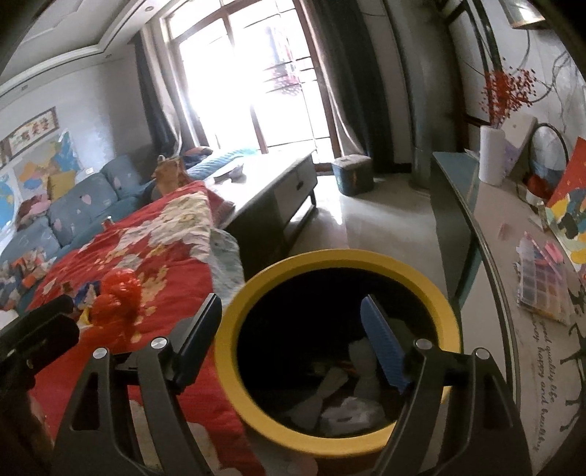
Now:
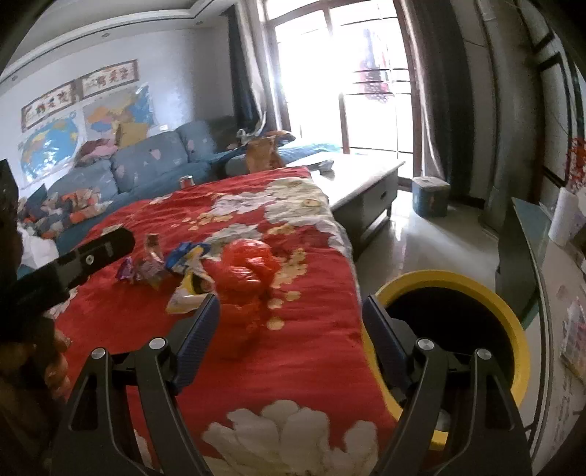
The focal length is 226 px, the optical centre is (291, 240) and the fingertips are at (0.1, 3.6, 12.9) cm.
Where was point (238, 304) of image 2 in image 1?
[101, 325]
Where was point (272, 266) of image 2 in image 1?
[130, 287]
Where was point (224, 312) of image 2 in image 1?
[89, 334]
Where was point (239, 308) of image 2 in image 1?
[101, 328]
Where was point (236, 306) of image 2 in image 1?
[99, 327]
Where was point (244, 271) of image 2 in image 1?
[107, 297]
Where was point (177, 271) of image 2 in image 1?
[81, 308]
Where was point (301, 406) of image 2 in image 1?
[140, 405]
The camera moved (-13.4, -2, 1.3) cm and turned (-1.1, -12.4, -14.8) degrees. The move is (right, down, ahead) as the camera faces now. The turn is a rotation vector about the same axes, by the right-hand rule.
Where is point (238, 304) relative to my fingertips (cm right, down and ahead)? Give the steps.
In image 1: (101, 325)
Lens distortion: too large to triangulate
Estimated depth ≈ 20.0 cm
Right of the camera ≈ -4.9 cm
Down from the camera ≈ 6.0 cm
From the fingertips = (right, down, depth) - fingertips = (-4.9, 6.0, 20.0) - (0.1, 3.6, 12.9) = (-5.0, 2.4, 7.1) cm
Between the fingers? no
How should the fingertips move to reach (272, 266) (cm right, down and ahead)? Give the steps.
In image 1: (130, 287)
Lens distortion: too large to triangulate
Estimated depth ≈ 24.9 cm
Right of the camera = (x - centre x) · depth / focal length = (272 - 291) · 24.9 / 226 = -2.1 cm
Down from the camera = (y - centre y) · depth / focal length = (266 - 240) · 24.9 / 226 = 2.9 cm
From the fingertips = (right, down, depth) - fingertips = (-2.1, 2.9, 24.9) - (0.1, 3.6, 12.9) = (-2.2, -0.7, 12.0) cm
Between the fingers? no
